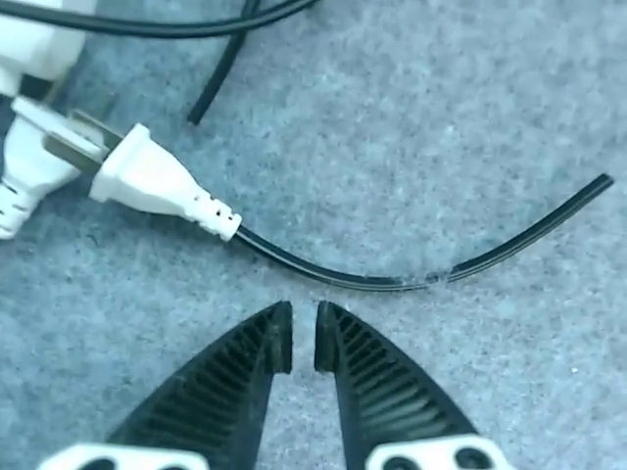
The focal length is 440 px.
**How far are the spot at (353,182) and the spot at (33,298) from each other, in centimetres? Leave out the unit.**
10.3

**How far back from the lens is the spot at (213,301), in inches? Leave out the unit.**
5.5

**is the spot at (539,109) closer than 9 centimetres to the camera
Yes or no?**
no

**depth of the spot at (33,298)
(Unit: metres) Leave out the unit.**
0.135

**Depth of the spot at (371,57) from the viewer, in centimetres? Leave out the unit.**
13.1

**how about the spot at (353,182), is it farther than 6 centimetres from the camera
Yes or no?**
yes

